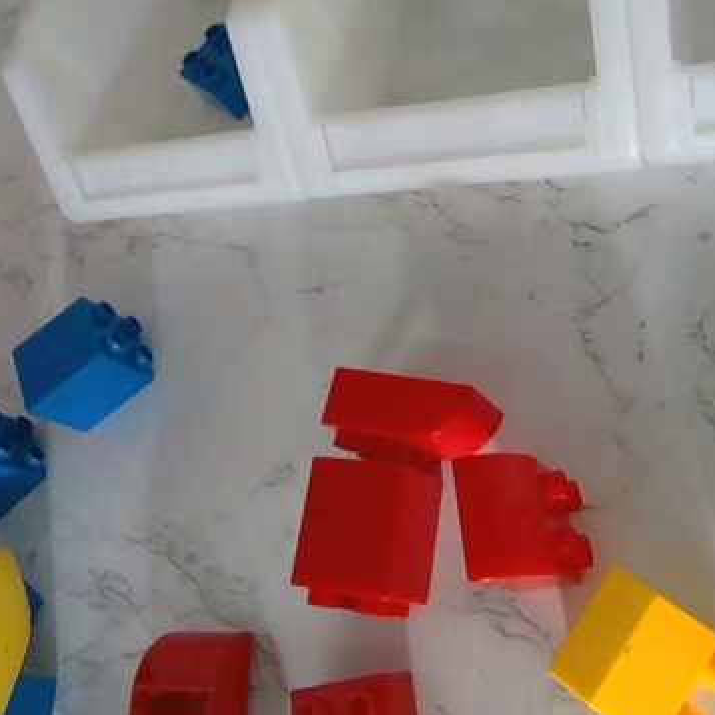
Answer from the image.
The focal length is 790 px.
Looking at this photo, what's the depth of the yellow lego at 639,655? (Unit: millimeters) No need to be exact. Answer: 190 mm
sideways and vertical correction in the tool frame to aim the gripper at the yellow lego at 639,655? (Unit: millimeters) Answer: Right: 55 mm, then down: 88 mm
